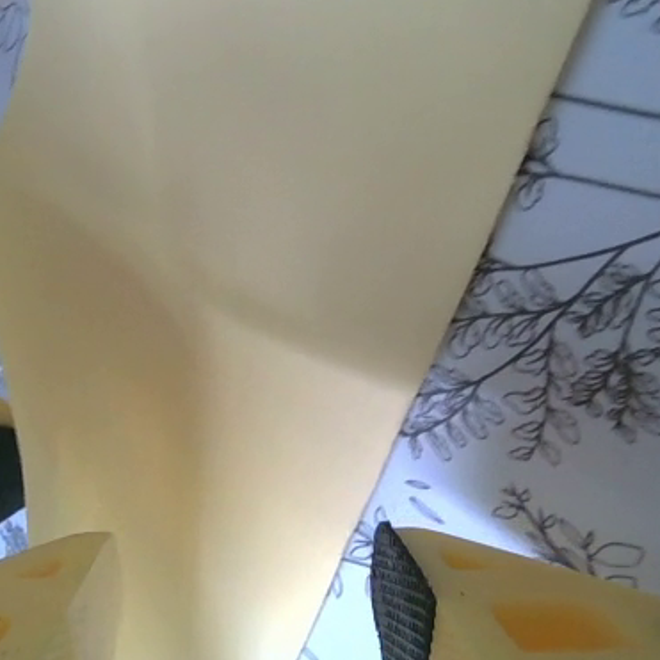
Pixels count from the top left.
| gripper line to the yellow paper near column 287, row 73, vertical (wrist cam) | up by 6 centimeters |
| the yellow paper observed depth | 9 centimeters |
